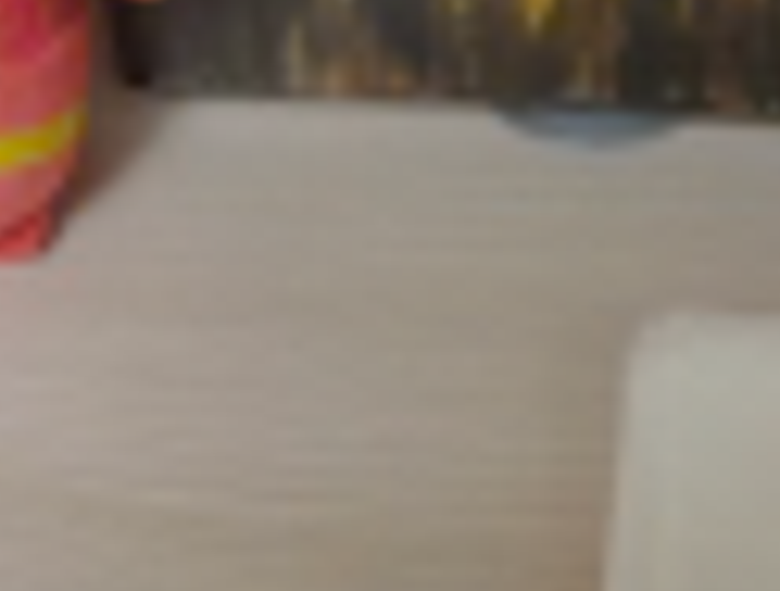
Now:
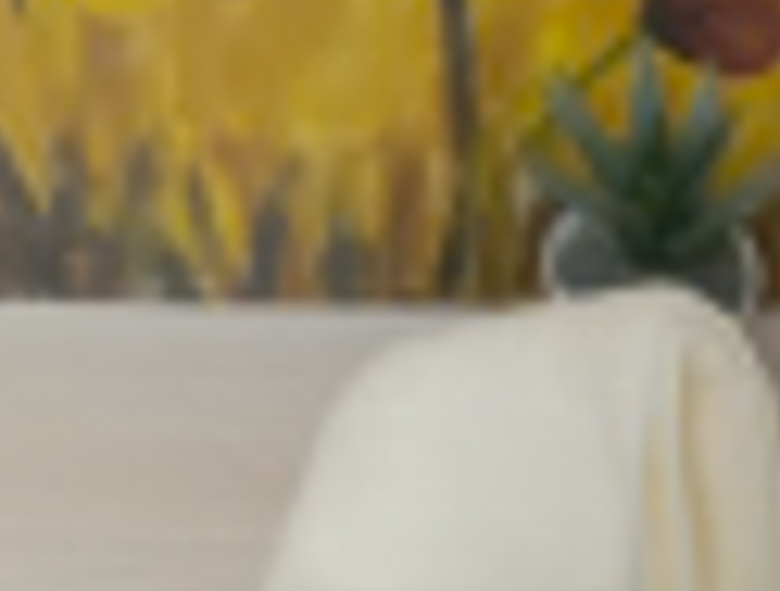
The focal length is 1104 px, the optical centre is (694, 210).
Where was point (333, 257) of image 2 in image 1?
out of view
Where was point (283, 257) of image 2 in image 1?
out of view
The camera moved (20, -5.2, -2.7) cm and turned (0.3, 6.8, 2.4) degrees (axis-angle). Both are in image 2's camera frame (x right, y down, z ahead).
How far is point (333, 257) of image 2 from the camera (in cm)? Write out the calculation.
In image 1: out of view, so can't triangulate
Depth by eye ≈ 32.7 cm
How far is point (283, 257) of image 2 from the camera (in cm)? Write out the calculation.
In image 1: out of view, so can't triangulate
Depth by eye ≈ 32.4 cm
